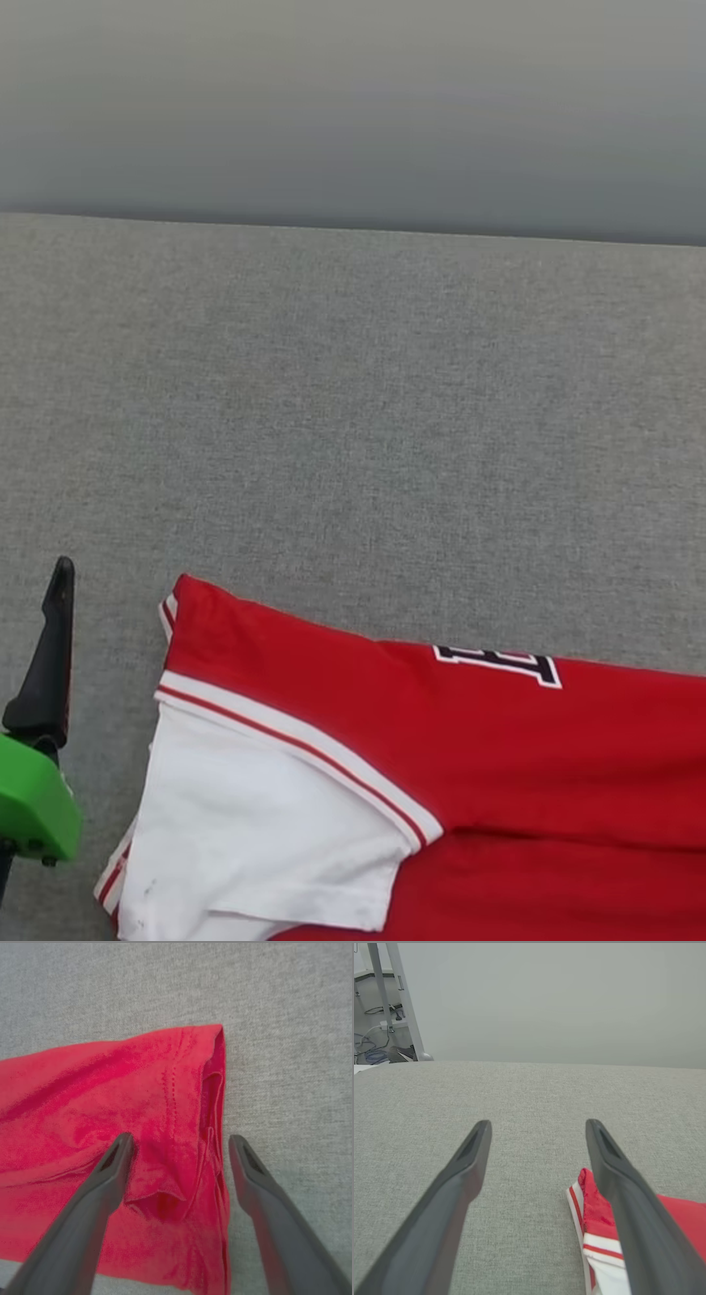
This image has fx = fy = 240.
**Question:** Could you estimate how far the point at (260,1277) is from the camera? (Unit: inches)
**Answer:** About 4.6 inches

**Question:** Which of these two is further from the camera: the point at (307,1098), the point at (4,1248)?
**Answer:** The point at (4,1248)

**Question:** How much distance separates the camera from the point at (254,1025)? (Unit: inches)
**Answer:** About 4.8 inches

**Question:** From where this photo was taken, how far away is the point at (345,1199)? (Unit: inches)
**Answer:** About 4.2 inches

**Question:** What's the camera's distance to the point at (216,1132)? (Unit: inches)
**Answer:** About 4.6 inches

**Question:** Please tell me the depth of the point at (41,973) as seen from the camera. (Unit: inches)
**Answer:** About 6.9 inches

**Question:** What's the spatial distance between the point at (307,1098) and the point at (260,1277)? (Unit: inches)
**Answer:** About 3.5 inches

